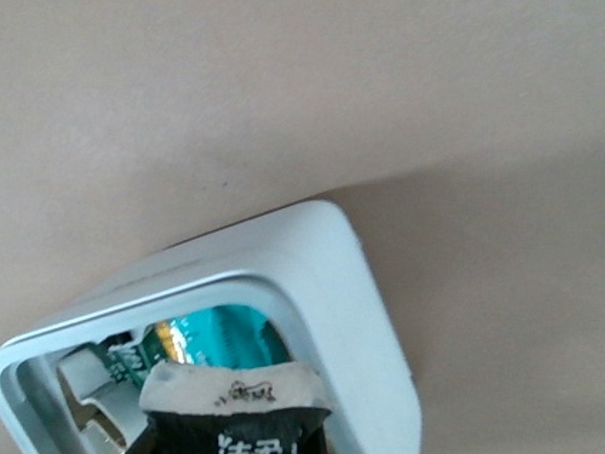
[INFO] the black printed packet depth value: 12 cm.
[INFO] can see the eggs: No.
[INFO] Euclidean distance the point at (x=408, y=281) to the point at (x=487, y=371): 6 cm.
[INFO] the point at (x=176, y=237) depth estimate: 32 cm.
